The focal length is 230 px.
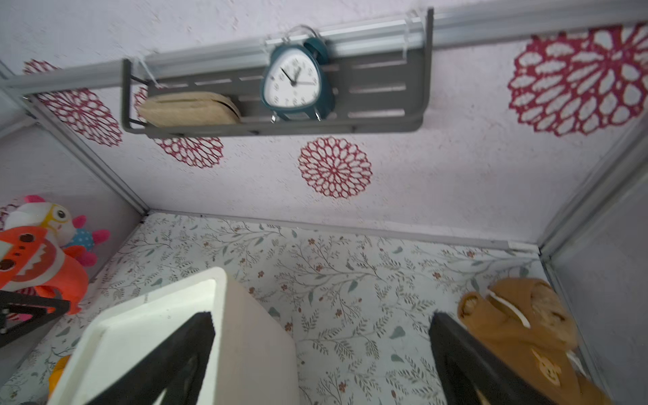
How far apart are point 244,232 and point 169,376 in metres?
0.625

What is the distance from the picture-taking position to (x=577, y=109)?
321 millimetres

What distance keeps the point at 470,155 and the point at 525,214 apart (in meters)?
0.194

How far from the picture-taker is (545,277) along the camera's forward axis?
44.5cm

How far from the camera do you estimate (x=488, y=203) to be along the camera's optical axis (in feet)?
1.548

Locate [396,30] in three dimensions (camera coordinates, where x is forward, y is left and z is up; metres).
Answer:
(0.288, -0.096, 0.199)

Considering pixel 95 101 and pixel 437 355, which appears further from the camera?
pixel 95 101

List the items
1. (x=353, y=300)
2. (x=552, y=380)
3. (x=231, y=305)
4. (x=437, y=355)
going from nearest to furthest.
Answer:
(x=437, y=355), (x=231, y=305), (x=552, y=380), (x=353, y=300)

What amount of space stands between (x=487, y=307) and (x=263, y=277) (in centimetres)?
45.1

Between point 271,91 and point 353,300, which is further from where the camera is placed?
point 353,300

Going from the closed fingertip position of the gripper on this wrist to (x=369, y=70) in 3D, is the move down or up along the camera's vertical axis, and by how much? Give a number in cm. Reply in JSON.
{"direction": "up", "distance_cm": 21.3}

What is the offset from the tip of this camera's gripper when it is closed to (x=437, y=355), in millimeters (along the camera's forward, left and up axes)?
(-4, -46, -8)

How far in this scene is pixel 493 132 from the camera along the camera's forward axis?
0.371 m

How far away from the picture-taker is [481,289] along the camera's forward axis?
0.450m

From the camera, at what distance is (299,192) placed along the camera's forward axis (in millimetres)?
597

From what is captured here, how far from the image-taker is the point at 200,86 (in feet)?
1.282

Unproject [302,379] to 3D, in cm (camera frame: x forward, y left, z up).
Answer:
(41.3, 3.4, -30.7)

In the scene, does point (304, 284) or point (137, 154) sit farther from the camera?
point (137, 154)

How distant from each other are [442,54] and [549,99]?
0.541 ft

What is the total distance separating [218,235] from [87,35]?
48.2 centimetres

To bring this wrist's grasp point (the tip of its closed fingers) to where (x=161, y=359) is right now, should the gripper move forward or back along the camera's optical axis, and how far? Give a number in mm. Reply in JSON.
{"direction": "back", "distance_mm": 27}

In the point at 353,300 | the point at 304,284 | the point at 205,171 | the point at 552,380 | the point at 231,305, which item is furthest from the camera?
the point at 205,171

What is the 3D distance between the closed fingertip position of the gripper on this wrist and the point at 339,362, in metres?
0.399

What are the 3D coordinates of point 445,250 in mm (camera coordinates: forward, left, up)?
(517, -283, -110)

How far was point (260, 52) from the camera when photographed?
0.348 metres

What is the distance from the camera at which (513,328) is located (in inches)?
12.79

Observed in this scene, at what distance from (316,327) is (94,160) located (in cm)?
79.6
